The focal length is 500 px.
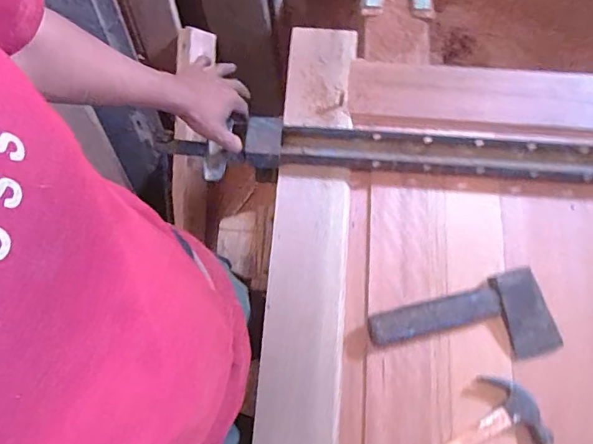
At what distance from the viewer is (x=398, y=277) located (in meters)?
0.717

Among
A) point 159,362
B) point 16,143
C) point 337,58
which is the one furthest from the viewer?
point 337,58

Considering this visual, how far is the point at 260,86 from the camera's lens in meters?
1.429

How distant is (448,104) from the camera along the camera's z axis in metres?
0.810

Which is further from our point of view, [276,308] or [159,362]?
[276,308]

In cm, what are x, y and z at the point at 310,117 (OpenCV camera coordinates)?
(2.3, -17.1, 81.6)

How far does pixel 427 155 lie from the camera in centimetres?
76.5

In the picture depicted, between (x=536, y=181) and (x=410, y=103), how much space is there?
0.230 metres

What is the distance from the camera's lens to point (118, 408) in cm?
29.4

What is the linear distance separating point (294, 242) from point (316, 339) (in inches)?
5.63

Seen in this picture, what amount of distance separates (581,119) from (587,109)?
2.5 centimetres

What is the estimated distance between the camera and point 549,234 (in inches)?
29.26

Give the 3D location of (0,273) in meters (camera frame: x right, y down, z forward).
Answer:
(-0.119, 0.021, 0.200)

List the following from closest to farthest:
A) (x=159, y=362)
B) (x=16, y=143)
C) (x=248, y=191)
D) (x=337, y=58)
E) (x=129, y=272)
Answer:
(x=16, y=143) → (x=129, y=272) → (x=159, y=362) → (x=337, y=58) → (x=248, y=191)

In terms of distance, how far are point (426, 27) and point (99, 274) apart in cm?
97.7

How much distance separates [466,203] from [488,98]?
18.6 cm

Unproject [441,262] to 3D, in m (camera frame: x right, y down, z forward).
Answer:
(0.212, 0.059, 0.723)

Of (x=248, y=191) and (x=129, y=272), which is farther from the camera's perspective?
(x=248, y=191)

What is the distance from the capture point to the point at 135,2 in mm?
1110

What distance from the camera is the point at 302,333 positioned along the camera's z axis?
26.82 inches

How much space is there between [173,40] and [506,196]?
844 mm

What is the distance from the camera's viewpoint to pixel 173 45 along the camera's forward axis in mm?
1192

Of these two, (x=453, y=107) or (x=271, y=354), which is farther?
(x=453, y=107)
